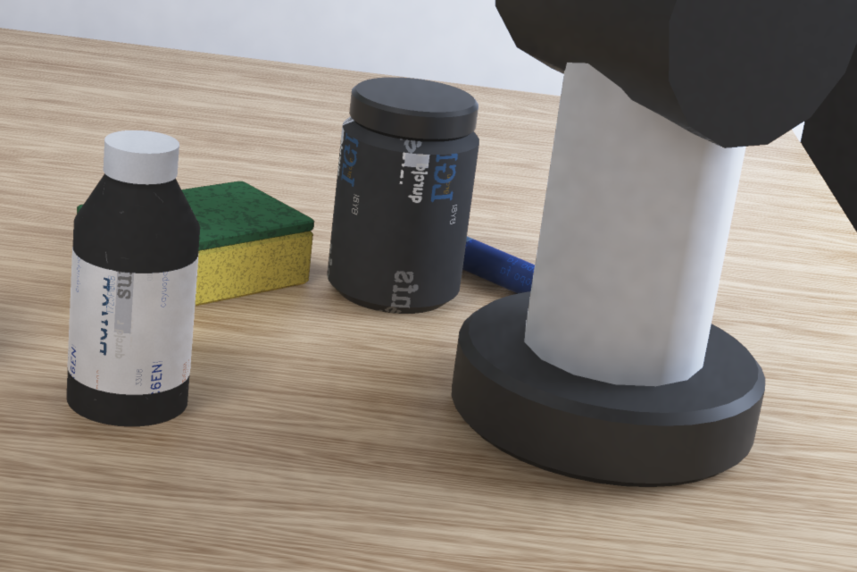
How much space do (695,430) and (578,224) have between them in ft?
0.32

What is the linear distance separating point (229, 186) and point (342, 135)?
84mm

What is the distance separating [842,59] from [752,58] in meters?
0.05

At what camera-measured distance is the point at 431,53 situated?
1.27 m

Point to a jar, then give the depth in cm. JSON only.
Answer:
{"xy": [403, 195], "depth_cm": 82.0}

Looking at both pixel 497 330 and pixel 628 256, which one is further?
pixel 497 330

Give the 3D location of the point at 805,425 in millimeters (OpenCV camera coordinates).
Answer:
(176, 65, 784)

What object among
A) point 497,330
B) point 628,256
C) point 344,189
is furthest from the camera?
point 344,189

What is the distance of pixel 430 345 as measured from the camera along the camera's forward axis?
0.82 meters

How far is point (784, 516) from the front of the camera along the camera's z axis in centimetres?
69.9

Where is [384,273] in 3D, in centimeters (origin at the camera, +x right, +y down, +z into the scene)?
(-2.2, -0.6, 83.6)

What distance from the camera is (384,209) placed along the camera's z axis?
82.4cm

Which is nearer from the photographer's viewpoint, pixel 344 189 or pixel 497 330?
pixel 497 330

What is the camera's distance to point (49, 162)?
39.42 inches

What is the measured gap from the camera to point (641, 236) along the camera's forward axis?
27.22 inches

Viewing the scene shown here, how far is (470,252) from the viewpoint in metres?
0.91

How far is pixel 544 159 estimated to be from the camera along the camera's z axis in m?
1.12

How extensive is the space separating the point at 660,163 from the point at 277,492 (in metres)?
0.20
